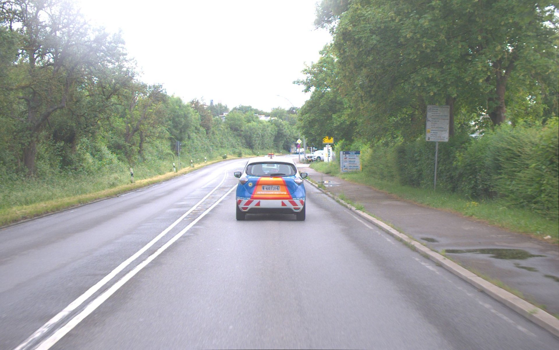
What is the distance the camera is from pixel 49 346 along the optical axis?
7.70 metres

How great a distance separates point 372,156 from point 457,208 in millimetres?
36760

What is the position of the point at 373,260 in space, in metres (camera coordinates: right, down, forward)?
(1.39, 1.27, 14.40)

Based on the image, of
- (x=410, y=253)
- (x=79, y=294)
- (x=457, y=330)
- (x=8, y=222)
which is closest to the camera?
(x=457, y=330)

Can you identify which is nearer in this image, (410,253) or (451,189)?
(410,253)

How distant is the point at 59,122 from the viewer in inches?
2093

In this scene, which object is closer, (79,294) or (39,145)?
(79,294)

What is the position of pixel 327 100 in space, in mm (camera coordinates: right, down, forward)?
(3716, -5191, 73506)

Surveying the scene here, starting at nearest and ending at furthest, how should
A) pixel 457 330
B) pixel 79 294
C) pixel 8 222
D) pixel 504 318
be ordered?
pixel 457 330 < pixel 504 318 < pixel 79 294 < pixel 8 222

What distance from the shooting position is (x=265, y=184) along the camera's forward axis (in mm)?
23246

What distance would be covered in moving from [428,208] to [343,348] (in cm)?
1818

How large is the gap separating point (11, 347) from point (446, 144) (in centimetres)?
2693

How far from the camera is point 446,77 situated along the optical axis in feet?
97.1

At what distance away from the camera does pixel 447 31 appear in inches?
1161

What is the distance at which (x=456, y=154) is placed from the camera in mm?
33715

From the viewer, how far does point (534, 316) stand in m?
9.51

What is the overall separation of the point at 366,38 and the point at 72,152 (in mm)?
28165

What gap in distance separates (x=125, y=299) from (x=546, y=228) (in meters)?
10.3

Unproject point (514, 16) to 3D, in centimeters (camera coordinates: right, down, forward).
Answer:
(686, -444, 2885)

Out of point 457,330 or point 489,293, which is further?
point 489,293

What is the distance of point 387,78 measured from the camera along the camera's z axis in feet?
108

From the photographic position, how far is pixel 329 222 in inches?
888

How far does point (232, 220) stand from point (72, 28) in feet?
89.5
